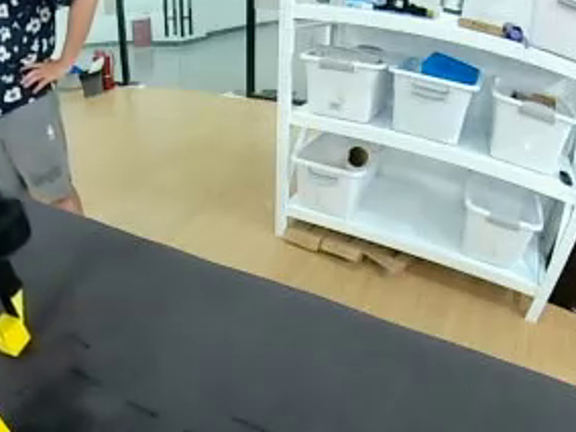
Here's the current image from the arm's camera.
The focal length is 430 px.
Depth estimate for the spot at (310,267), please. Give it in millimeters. It's about 1669 mm away.
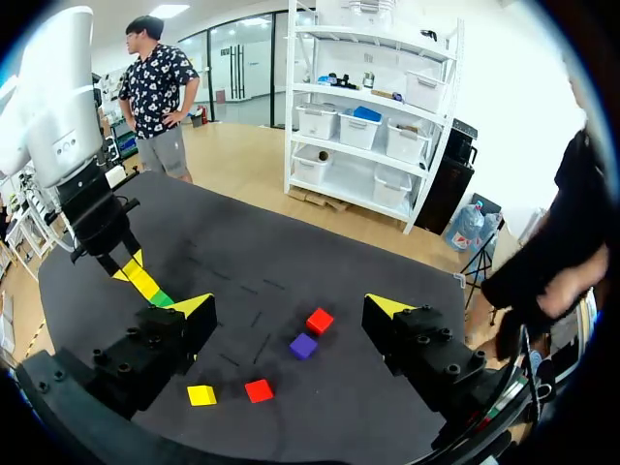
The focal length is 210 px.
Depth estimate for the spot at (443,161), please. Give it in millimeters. It's about 1148 mm away.
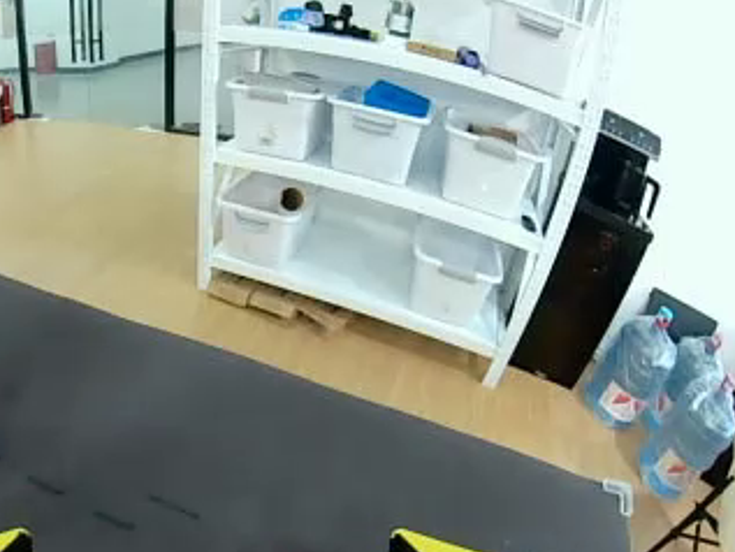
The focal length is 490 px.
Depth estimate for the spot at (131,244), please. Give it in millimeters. It's about 1901 mm away.
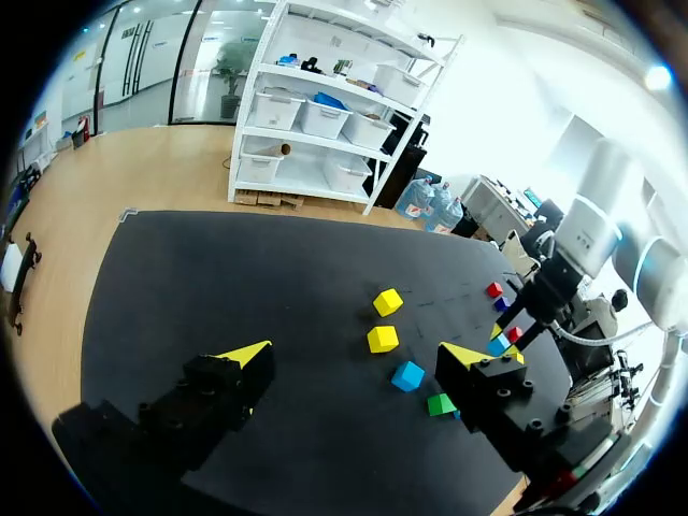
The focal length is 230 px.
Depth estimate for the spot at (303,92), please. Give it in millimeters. It's about 1289 mm away.
